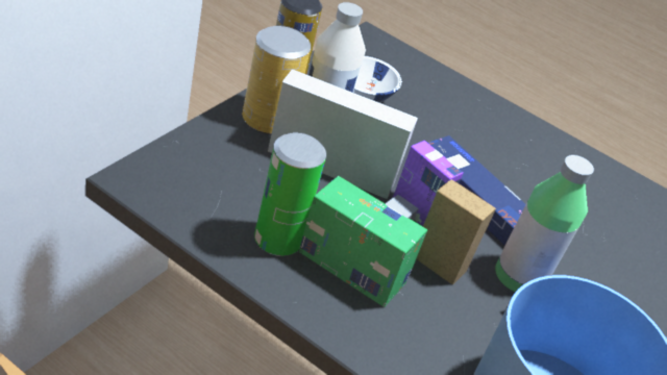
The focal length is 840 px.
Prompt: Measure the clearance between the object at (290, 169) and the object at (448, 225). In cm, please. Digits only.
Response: 13

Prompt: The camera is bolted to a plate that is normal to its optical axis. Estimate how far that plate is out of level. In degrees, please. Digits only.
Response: 50

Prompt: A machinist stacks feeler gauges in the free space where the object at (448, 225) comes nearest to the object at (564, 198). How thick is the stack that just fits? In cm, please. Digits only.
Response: 4

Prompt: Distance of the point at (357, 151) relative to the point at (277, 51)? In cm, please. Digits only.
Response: 15

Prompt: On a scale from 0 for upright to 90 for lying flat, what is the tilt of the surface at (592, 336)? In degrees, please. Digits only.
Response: 1

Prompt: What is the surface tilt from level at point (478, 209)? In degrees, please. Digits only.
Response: 1

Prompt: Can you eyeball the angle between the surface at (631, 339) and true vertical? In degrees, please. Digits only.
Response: 1

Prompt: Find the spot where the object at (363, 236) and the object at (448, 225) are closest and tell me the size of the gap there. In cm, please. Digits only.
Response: 4

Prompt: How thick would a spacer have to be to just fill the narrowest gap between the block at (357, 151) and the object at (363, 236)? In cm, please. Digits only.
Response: 10

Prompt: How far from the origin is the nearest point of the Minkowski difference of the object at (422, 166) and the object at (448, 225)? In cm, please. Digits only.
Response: 2

